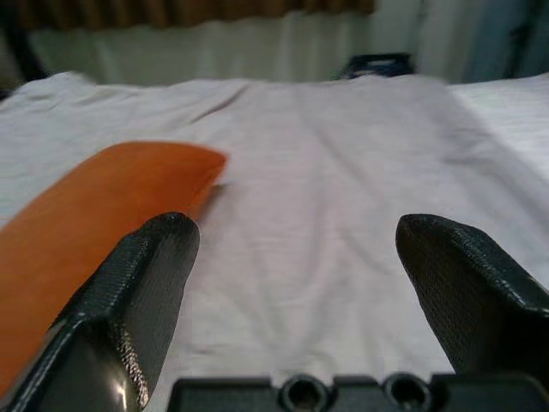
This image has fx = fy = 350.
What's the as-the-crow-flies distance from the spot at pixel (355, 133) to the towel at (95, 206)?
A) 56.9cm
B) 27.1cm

A

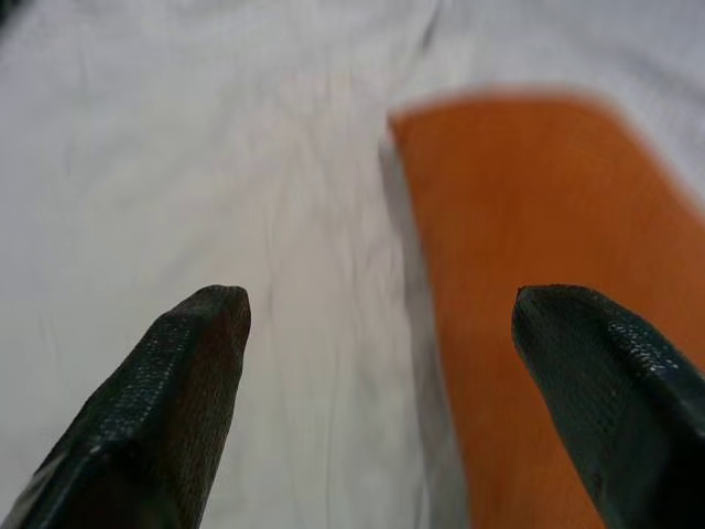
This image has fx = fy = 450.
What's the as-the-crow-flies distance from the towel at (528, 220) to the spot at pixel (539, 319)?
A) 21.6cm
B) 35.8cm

A

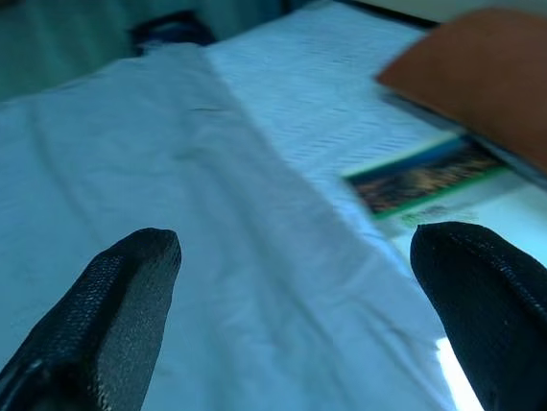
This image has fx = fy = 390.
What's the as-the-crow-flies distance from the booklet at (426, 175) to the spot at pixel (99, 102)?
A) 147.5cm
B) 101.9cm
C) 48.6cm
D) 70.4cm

D

